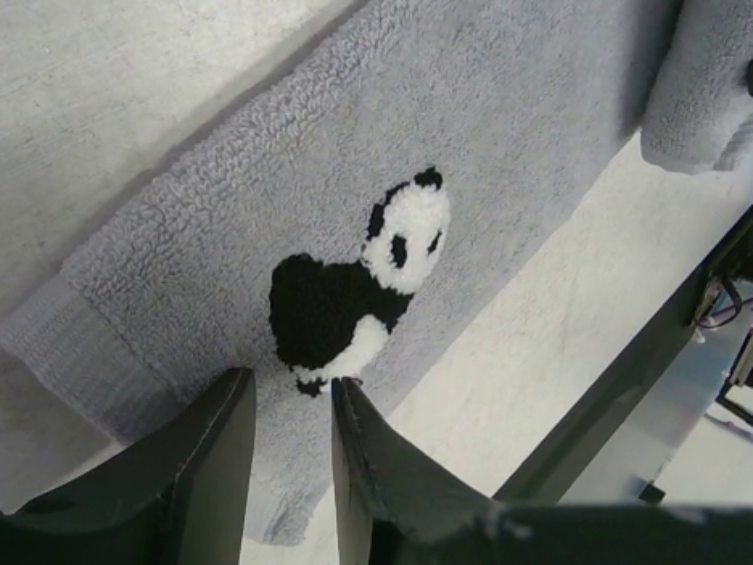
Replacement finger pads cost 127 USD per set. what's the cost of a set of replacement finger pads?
A set costs 127 USD.
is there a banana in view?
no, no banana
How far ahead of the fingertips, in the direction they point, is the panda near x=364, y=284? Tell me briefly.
3.4 cm or so.
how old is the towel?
can't tell from a photo
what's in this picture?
A grey towel with a black and white panda on it lies on a pale surface, with dark gripper fingers at the bottom edge.
